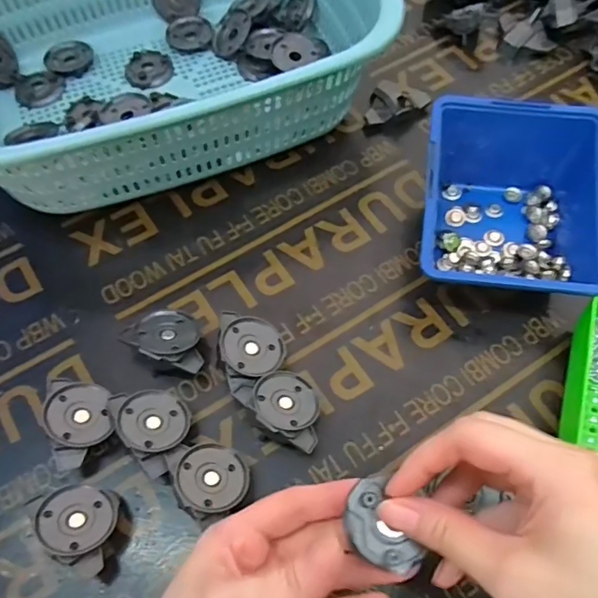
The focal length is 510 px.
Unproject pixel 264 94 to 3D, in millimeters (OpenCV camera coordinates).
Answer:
(-22, -130, 360)

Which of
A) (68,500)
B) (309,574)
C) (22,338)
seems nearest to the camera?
(309,574)

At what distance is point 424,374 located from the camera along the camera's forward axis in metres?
0.346

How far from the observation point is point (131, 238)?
0.416 m

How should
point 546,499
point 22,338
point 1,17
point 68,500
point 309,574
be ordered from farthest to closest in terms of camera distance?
point 1,17 > point 22,338 > point 68,500 > point 309,574 > point 546,499

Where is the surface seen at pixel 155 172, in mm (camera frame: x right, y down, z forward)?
(-102, -88, 391)

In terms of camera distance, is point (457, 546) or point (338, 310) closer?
point (457, 546)

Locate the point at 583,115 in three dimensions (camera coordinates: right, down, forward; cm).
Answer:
(20.0, -12.6, 37.5)

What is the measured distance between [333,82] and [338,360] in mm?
198

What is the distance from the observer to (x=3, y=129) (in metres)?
0.447

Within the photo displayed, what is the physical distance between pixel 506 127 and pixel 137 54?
33.3 cm

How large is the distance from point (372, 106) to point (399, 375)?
9.89 inches

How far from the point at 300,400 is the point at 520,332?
0.165m

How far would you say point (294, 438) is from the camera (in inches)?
12.16

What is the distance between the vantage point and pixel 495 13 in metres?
0.534

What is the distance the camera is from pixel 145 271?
396 millimetres

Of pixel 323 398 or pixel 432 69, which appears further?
pixel 432 69

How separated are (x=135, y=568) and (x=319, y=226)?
272 millimetres

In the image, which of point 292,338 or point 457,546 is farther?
point 292,338

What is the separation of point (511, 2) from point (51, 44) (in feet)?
1.427

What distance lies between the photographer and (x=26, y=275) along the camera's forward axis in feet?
1.313

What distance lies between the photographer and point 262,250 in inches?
15.87

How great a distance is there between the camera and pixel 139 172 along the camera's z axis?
0.388m
